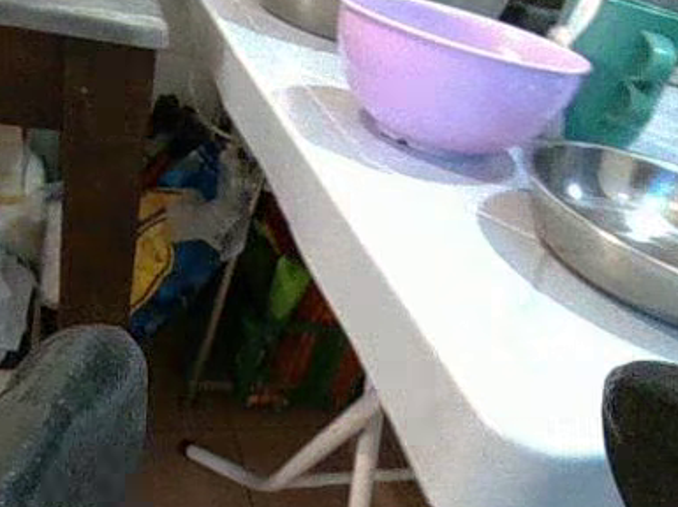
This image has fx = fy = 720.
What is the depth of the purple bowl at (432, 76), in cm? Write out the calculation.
Actual span ≈ 12.2 cm
Endpoints: (340, 48), (557, 115)
Apparent span = √((557 − 340)² + (115 − 48)²) = 227 px
Distance = focal length × actual span ÷ apparent span = 720 × 12.2 ÷ 227 = 38.7 cm
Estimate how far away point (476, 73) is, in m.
0.351
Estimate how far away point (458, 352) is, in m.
0.245
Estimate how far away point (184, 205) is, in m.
0.913
